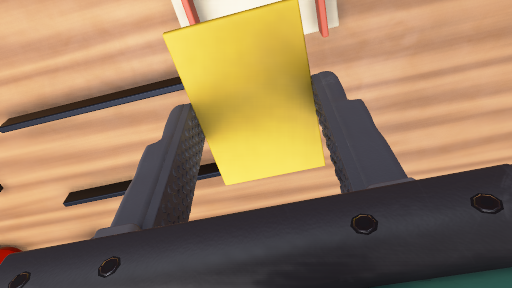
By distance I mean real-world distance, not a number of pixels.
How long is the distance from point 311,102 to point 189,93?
0.181ft

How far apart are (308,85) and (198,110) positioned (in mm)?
51

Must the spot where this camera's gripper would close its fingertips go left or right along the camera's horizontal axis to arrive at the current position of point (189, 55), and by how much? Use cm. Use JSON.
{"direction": "left", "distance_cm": 2.7}

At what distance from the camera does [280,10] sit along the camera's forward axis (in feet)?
0.41

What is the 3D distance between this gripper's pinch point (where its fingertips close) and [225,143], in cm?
2.4

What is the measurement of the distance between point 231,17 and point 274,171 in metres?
0.08

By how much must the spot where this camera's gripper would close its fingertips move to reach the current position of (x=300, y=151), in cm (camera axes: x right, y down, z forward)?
(2.3, 2.1, 1.2)

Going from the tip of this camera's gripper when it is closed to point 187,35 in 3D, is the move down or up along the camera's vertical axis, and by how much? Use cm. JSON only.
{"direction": "up", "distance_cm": 2.6}

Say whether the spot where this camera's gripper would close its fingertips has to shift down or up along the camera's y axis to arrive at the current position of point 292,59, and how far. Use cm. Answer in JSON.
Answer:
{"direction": "up", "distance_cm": 1.8}

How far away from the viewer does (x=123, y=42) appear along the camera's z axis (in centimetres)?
37.1

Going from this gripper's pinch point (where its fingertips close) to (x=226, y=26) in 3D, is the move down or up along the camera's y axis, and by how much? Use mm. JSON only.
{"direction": "up", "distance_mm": 29}

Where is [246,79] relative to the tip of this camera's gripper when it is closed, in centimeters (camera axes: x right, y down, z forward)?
(-0.4, -1.1, -1.1)

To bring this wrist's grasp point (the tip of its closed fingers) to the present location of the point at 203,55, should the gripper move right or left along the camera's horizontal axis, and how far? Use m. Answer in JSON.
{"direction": "left", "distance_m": 0.021}

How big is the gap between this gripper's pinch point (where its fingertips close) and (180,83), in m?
0.25

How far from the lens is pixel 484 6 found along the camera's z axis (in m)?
0.35

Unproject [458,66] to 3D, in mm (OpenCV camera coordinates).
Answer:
(247, -94, 395)

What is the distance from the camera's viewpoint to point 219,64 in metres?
0.14

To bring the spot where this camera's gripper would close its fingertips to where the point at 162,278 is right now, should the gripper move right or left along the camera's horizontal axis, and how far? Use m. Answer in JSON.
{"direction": "left", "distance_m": 0.017}

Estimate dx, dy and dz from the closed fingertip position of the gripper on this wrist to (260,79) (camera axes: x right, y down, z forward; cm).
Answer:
(0.2, -1.1, -1.1)

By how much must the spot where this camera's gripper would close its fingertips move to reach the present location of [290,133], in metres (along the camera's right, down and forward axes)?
(0.017, 0.012, 0.006)
